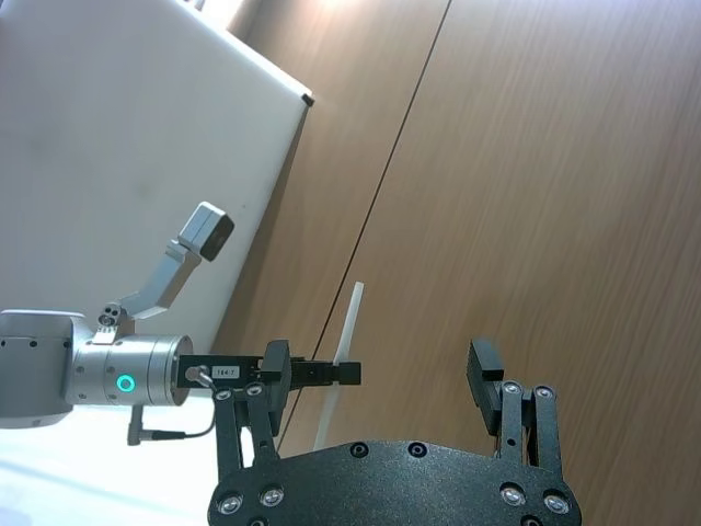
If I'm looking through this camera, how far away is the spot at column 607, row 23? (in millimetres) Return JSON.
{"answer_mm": 465}
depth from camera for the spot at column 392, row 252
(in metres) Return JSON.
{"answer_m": 0.626}
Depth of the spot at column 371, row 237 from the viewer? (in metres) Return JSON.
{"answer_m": 0.663}
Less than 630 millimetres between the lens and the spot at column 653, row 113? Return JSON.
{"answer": true}
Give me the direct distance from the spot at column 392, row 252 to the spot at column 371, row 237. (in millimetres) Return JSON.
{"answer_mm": 53}
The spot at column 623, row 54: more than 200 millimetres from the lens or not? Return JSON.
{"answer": true}
